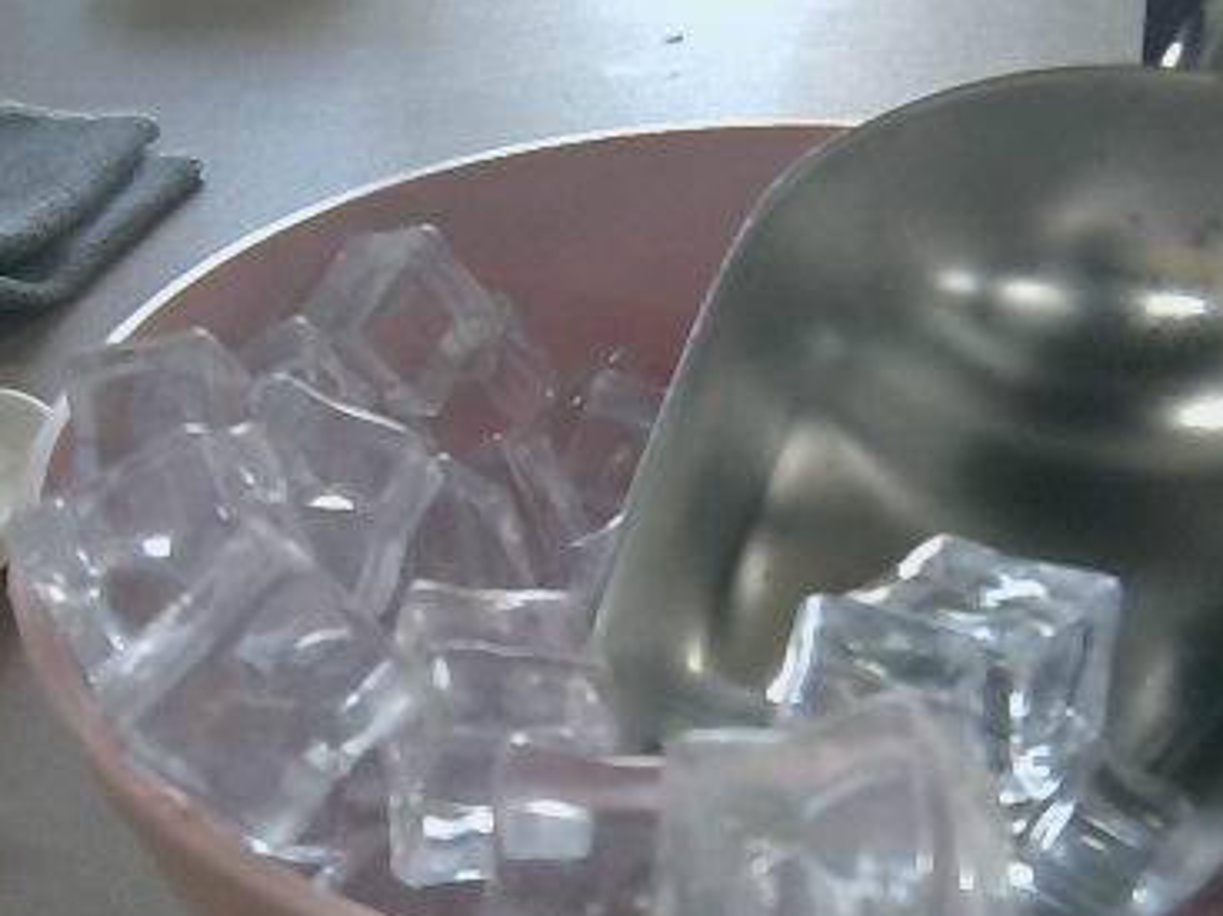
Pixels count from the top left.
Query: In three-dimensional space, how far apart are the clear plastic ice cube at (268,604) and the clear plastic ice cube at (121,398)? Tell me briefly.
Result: I'd say 1.5 inches.
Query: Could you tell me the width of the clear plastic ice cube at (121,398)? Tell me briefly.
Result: Approximately 0.5 inches.
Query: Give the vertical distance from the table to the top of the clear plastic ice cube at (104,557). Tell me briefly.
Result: It reaches 4.1 inches.
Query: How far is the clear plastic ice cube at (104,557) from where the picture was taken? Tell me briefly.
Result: The depth is 7.1 inches.
